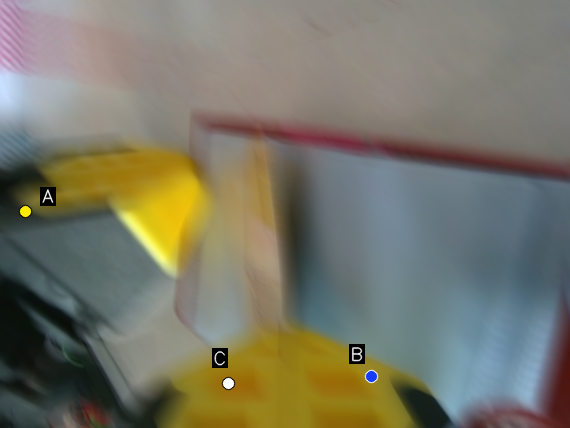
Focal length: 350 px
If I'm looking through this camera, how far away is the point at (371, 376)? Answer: 0.066 m
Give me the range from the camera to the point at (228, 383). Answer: 0.072 m
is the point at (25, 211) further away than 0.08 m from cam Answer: yes
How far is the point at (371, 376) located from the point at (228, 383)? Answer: 0.029 m
